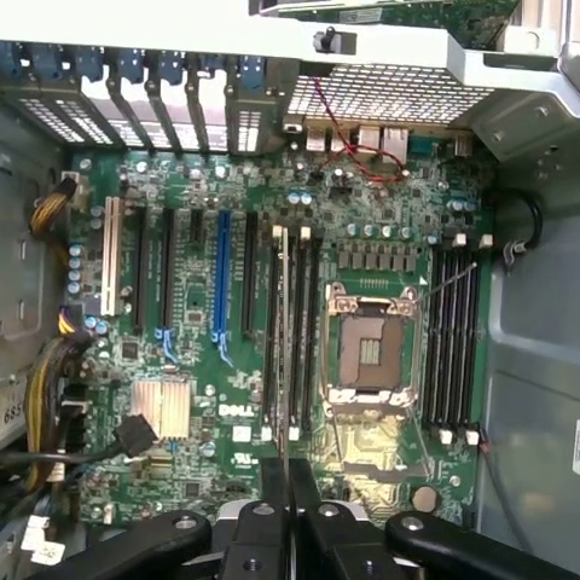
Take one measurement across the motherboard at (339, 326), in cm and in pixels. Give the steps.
Actual span ≈ 30.5 cm
Edges: (87, 328), (485, 326)
Span in the image = √((485 − 87)² + (328 − 326)²) = 398 px
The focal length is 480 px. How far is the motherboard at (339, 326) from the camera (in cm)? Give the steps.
Distance from the camera = focal length × actual span / span in the image = 480 × 30.5 / 398 = 36.8 cm
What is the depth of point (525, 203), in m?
0.330
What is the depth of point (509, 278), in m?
0.352
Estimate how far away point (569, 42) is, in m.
0.221
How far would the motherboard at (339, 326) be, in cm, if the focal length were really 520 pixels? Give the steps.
Distance from the camera = focal length × actual span / span in the image = 520 × 30.5 / 398 = 39.8 cm
